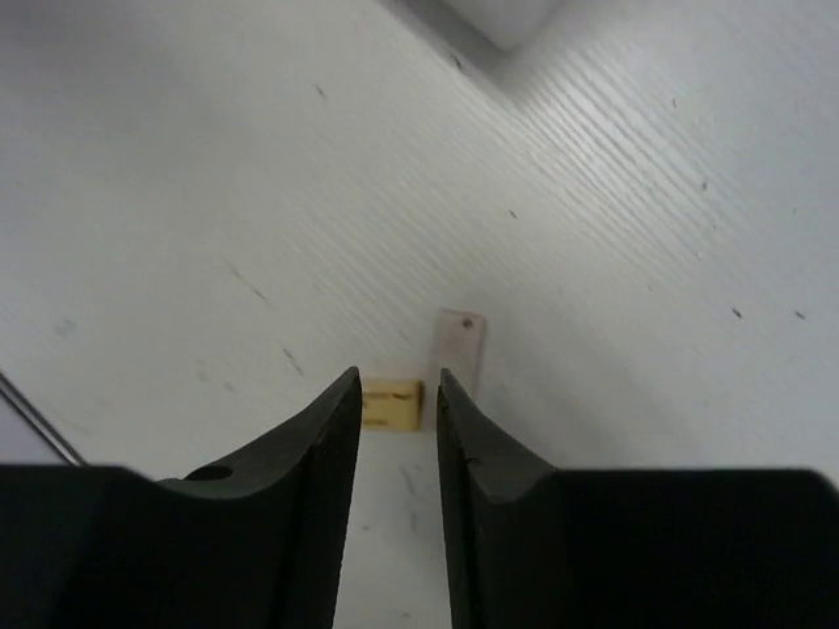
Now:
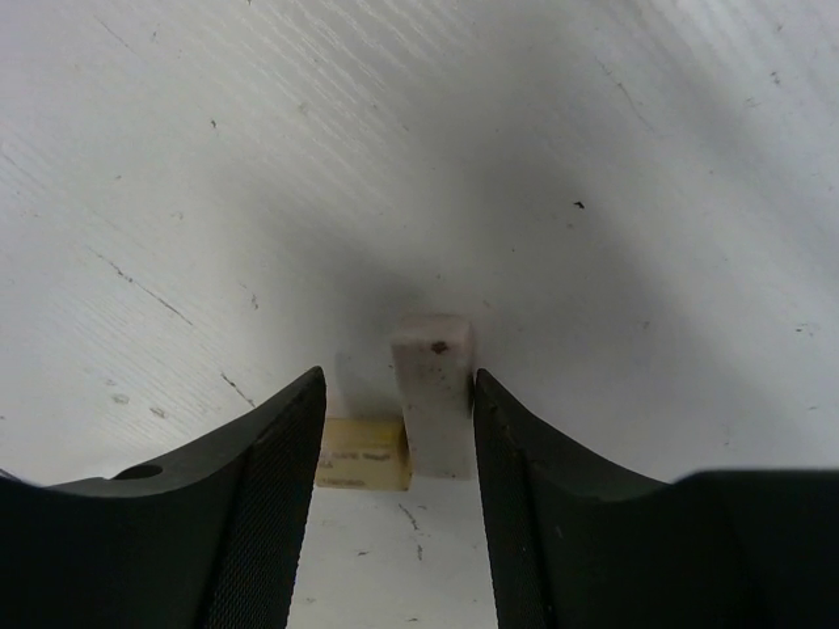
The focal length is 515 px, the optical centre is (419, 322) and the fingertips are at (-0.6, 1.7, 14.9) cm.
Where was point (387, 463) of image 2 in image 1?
[408, 402]
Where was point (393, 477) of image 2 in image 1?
[411, 418]
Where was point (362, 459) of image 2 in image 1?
[391, 398]
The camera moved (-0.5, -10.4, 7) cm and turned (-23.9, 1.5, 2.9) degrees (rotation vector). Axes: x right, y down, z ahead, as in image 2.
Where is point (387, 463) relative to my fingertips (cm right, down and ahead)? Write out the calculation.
Same point in image 1: (408, 402)
Lens distortion: small
Corrected for the turn = (408, 402) rotated by (23.9, -1.5, -2.9) degrees = (392, 184)
Disparity in y = 184 − 463 = -279 px
Pixels from centre = 184 − 322 = -138 px
Depth = (focal length × move down − pixels from centre × move ahead) ÷ disparity = (515 × (-10.4) − (-138) × 7) ÷ (-279) = (-5356 − (-966)) ÷ (-279) = -4390 ÷ (-279) = 15.7 cm
Right of the camera = (x − centre x) × depth ÷ focal length = (387 − 419) × 15.7 ÷ 515 = -1.0 cm
Down from the camera = (y − centre y) × depth ÷ focal length = (463 − 322) × 15.7 ÷ 515 = 4.3 cm
From the fingertips = (right, down, depth) − fingertips = (-1.0, 4.3, 15.7) − (-0.6, 1.7, 14.9) = (-0.4, 2.6, 0.8) cm
Is that point where the fingertips would close? no
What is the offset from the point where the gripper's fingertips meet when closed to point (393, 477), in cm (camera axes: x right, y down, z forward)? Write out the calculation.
Same point in image 1: (411, 418)
Lens distortion: small
Corrected for the turn = (411, 418) rotated by (23.9, -1.5, -2.9) degrees = (397, 201)
Disparity in y = 201 − 477 = -276 px
Pixels from centre = 201 − 322 = -121 px
Depth = (focal length × move down − pixels from centre × move ahead) ÷ disparity = (515 × (-10.4) − (-121) × 7) ÷ (-276) = (-5356 − (-847)) ÷ (-276) = -4509 ÷ (-276) = 16.3 cm
Right of the camera = (x − centre x) × depth ÷ focal length = (393 − 419) × 16.3 ÷ 515 = -0.8 cm
Down from the camera = (y − centre y) × depth ÷ focal length = (477 − 322) × 16.3 ÷ 515 = 4.9 cm
From the fingertips = (right, down, depth) − fingertips = (-0.8, 4.9, 16.3) − (-0.6, 1.7, 14.9) = (-0.2, 3.2, 1.4) cm
Is that point where the fingertips would close? no
